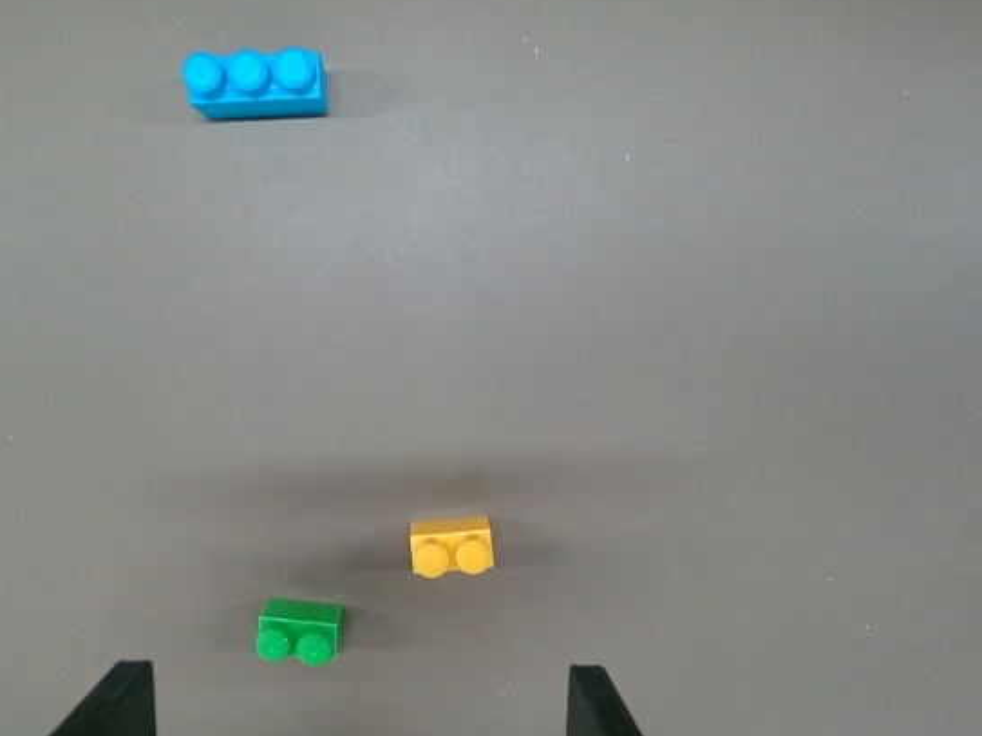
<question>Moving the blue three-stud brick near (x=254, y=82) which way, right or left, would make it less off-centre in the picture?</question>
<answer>right</answer>
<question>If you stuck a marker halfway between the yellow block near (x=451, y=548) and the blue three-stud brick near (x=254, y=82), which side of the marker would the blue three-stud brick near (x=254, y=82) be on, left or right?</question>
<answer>left</answer>
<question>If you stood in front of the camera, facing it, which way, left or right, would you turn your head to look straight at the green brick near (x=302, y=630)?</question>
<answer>right</answer>
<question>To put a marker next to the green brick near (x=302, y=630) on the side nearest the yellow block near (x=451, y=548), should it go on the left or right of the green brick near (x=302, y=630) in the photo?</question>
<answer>right</answer>
